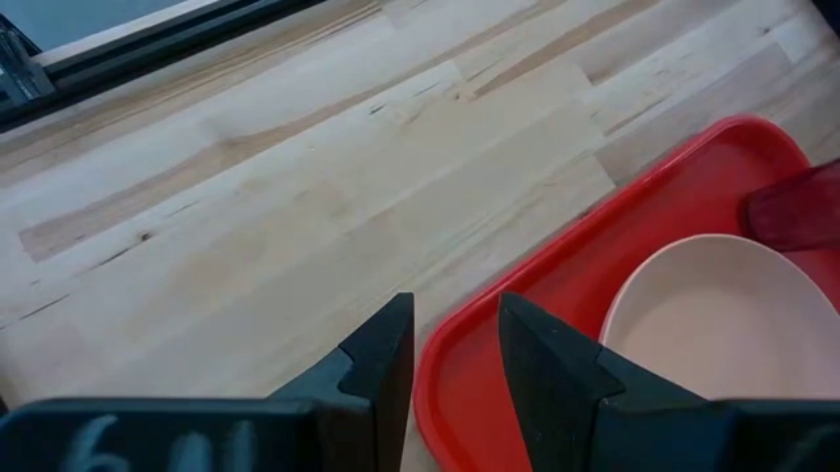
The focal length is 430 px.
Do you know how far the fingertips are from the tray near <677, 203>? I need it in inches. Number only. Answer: 14.8
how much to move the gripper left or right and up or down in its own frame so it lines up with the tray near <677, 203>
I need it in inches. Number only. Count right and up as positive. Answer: 9.1, -1.9
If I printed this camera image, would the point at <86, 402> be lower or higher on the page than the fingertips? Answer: lower
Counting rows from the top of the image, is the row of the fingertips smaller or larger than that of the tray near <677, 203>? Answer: larger
